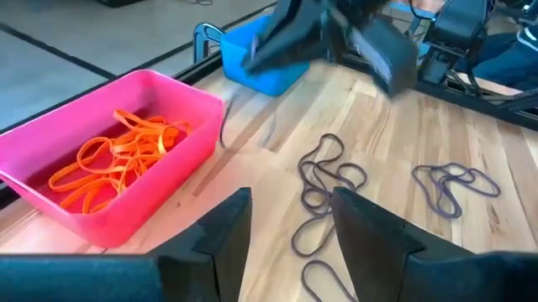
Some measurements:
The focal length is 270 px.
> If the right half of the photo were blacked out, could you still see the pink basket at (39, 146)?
yes
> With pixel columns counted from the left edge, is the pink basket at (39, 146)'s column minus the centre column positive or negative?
negative
